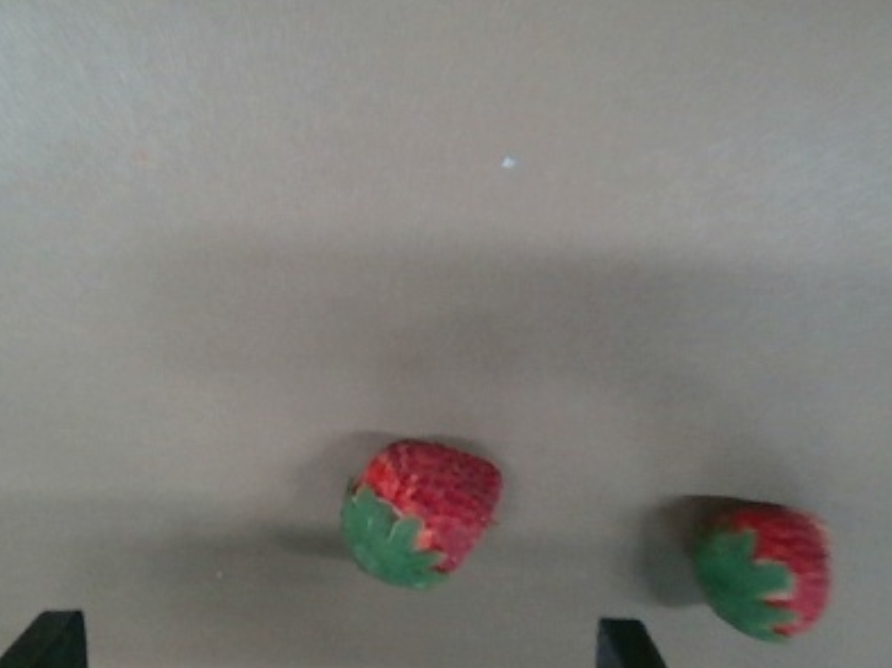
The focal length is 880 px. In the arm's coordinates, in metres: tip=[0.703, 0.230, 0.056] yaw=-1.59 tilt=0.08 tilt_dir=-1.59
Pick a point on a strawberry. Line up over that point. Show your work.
Strawberry: at (418, 505)
Going straight down, the gripper lands at: (343, 531)
Offset right in the image ≈ 0.016 m
Offset up in the image ≈ 0.016 m
Image right, in the arm's axes = (cos(yaw), sin(yaw)) = (cos(-1.59), sin(-1.59)) = (-0.019, -1.000)
Image up, in the arm's axes = (-sin(yaw), cos(yaw)) = (1.000, -0.019)
Move = offset right × image right + offset up × image up = 0.016 × (-0.019, -1.000) + 0.016 × (1.000, -0.019) = (0.016, -0.016) m
Goal = tip + move = (0.703, 0.230) + (0.016, -0.016) = (0.719, 0.214) m
Length of the move = √(0.016² + (-0.016)²) = 0.023 m
Lined up to begin with (within 0.02 m)? 0.023 ≥ 0.02, so no
